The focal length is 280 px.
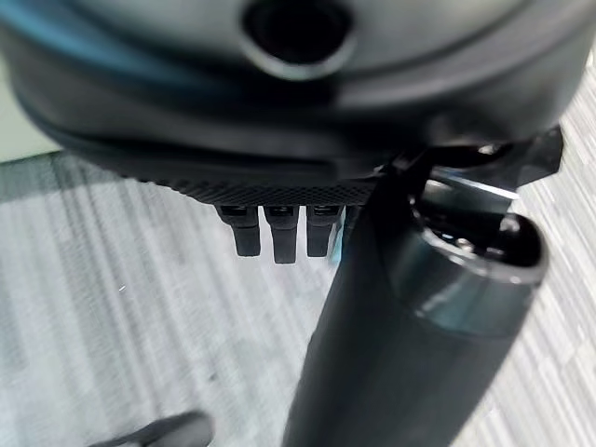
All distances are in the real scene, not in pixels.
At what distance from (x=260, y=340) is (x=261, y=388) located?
88mm

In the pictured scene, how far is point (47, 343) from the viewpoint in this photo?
0.507 m

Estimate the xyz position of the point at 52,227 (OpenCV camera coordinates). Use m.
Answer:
(-0.525, -0.014, 0.569)

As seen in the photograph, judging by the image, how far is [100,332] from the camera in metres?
0.526

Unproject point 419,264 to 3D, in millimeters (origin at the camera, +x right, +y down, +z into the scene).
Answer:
(23, 7, 61)

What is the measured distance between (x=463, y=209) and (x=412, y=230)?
1.2 centimetres

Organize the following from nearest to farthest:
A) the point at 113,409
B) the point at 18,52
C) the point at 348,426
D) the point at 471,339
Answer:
the point at 18,52 < the point at 471,339 < the point at 348,426 < the point at 113,409

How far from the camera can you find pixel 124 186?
61.1 cm

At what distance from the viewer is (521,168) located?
0.199 feet

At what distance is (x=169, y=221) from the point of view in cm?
60.6

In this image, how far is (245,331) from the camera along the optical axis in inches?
22.49

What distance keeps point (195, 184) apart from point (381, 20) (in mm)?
53

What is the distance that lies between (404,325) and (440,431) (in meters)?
0.039

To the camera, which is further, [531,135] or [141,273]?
[141,273]

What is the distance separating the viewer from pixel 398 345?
6.7 cm

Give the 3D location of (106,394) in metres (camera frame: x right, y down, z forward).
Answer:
(-0.364, 0.285, 0.499)

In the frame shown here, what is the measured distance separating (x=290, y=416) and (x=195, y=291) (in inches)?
20.65

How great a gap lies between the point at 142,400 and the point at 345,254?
23.84 inches

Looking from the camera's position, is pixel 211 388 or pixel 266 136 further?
pixel 211 388

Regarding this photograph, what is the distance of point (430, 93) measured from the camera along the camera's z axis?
0.150 ft

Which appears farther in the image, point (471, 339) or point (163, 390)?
point (163, 390)

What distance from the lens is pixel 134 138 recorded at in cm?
5.3

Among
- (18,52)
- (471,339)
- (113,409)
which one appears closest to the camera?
(18,52)
